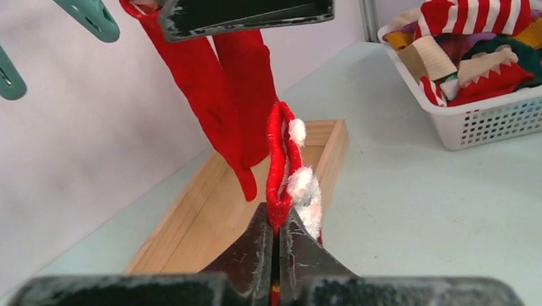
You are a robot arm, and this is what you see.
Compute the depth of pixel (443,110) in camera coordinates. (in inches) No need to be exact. 18 inches.
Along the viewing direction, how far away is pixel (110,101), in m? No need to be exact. 0.62 meters.
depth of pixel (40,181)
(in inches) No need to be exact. 23 inches.
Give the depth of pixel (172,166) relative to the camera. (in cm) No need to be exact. 74 centimeters.
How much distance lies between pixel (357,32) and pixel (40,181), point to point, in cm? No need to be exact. 80 centimeters.
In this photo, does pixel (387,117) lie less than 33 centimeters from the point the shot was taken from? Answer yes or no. No.
